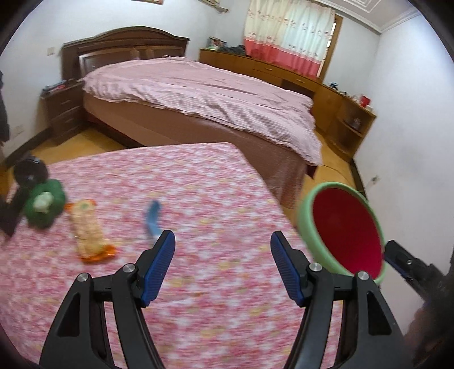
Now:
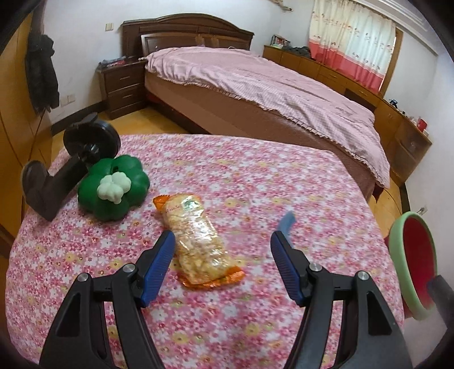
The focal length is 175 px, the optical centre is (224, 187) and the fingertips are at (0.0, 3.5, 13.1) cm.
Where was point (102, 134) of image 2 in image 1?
[36, 166]
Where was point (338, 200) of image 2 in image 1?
[222, 185]
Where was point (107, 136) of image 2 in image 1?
[39, 167]
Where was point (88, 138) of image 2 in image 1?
[28, 171]
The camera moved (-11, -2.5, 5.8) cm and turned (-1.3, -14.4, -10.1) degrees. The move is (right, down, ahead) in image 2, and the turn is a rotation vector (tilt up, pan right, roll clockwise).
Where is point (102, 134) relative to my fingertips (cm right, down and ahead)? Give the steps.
Match in image 1: (36, 166)
Lens distortion: too large to triangulate
Depth by eye ≈ 17.7 cm
Right of the camera ≈ -15.7 cm
Down from the camera ≈ -6.9 cm
From the fingertips = (right, down, depth) - fingertips = (-15.7, -6.9, 17.7) - (0.0, 3.5, 13.1) = (-15.7, -10.4, 4.6) cm
Between the fingers? no
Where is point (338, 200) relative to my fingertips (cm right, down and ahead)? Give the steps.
Match in image 1: (222, 185)
Lens distortion: too large to triangulate
Depth by eye ≈ 23.0 cm
Right of the camera ≈ 17.6 cm
Down from the camera ≈ 2.0 cm
From the fingertips = (right, down, depth) - fingertips = (17.6, 2.0, 23.0) - (0.0, 3.5, 13.1) = (17.6, -1.5, 9.9) cm
Between the fingers? no
